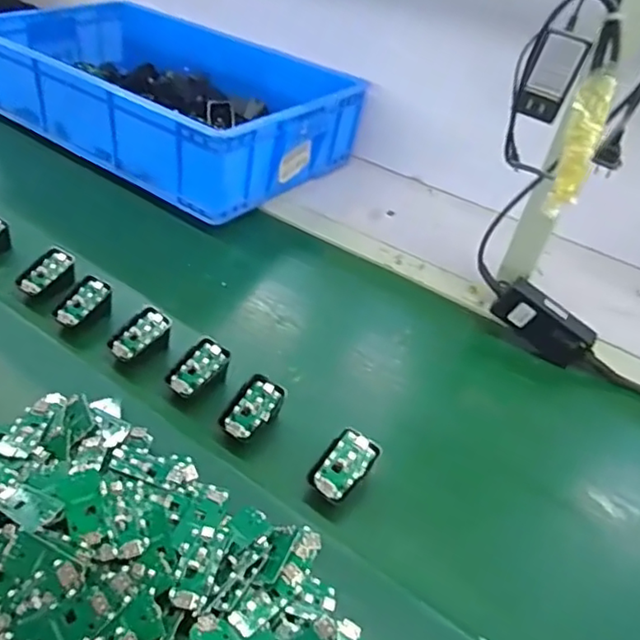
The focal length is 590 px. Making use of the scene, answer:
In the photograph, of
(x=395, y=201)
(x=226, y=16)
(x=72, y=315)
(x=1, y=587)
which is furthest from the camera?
(x=226, y=16)

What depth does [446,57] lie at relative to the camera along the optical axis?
1.175 metres

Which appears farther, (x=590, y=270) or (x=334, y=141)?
(x=334, y=141)

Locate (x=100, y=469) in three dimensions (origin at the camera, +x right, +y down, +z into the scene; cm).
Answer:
(-18.8, 12.8, 48.6)

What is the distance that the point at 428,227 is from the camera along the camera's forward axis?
0.948 metres

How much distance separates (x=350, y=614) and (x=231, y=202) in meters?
0.584

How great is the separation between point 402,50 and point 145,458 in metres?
1.026

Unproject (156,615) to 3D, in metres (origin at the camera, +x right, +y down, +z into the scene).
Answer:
(-0.120, 0.217, 0.419)

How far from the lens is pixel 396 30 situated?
3.958ft

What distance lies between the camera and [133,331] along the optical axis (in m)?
0.631

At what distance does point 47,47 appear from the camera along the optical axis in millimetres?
1149

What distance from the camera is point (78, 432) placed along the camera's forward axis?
1.709 ft

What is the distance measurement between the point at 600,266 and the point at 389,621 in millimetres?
682

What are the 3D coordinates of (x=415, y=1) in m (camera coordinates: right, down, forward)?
(0.182, -0.620, 1.163)

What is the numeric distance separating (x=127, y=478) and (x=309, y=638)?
0.194 metres

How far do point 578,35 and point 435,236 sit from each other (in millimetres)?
366

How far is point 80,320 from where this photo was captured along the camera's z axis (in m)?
0.649

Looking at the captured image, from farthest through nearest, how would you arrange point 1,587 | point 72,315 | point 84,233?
point 84,233, point 72,315, point 1,587

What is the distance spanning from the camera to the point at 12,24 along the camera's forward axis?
3.503 ft

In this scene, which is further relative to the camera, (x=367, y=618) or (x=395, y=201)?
(x=395, y=201)

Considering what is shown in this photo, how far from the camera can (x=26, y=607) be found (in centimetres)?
40.8

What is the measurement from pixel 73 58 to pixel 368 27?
629 millimetres

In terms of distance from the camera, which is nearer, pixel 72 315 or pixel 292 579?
pixel 292 579
